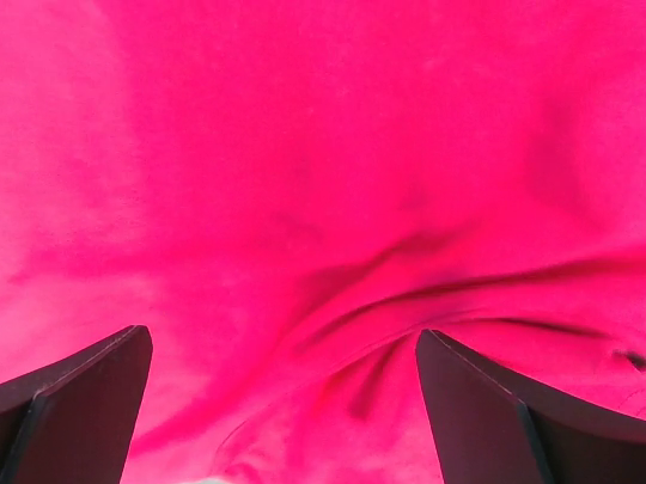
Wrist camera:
**Question:** Am I, at my fingertips, closer than 2.4 cm to the red cloth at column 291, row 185? Answer yes or no.
**Answer:** no

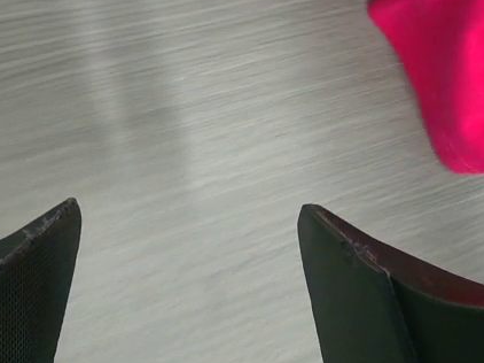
**Question:** Am I, at my fingertips, closer than 30 cm to the red cloth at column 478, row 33? Answer yes or no.
**Answer:** yes

